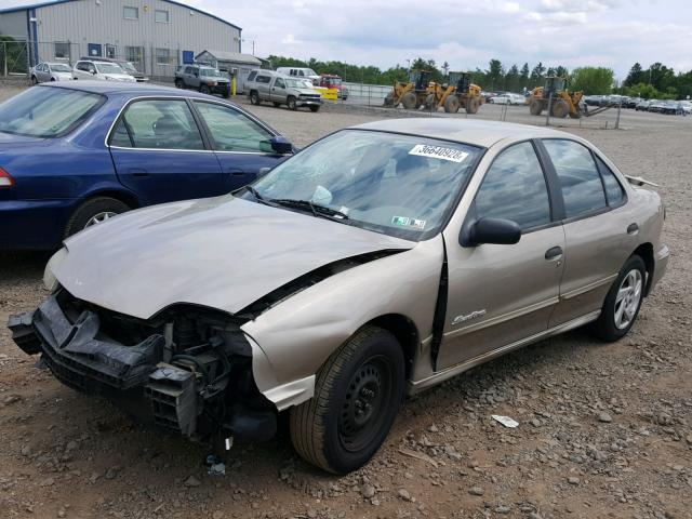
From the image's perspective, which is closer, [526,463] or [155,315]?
[155,315]

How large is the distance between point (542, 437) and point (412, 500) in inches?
40.9

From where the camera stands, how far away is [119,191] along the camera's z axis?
5.79 meters

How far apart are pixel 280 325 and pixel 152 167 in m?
3.65

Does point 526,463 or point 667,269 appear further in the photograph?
point 667,269

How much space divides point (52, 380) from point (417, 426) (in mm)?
2109

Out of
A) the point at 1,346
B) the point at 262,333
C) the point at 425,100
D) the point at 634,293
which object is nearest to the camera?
the point at 262,333

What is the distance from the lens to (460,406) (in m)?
4.09

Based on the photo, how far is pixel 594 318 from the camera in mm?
4977

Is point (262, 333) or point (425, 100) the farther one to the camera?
point (425, 100)

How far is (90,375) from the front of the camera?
282 cm

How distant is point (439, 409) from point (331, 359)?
1.27 meters

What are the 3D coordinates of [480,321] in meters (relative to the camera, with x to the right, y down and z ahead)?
(0.73, 0.34, 3.76)

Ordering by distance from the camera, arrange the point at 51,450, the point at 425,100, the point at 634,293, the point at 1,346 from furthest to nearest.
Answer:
1. the point at 425,100
2. the point at 634,293
3. the point at 1,346
4. the point at 51,450

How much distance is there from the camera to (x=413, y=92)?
128ft

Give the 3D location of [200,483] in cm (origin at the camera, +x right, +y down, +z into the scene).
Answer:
(-66, 101, 312)

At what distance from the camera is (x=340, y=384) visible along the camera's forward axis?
2990mm

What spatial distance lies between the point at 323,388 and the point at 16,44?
171ft

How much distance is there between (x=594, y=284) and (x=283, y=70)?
164 feet

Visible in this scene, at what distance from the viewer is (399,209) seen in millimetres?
3732

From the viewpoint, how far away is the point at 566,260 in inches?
168

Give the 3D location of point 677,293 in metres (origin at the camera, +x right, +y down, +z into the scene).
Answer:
(3.19, 0.33, 6.64)

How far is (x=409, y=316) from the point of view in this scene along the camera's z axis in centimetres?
329
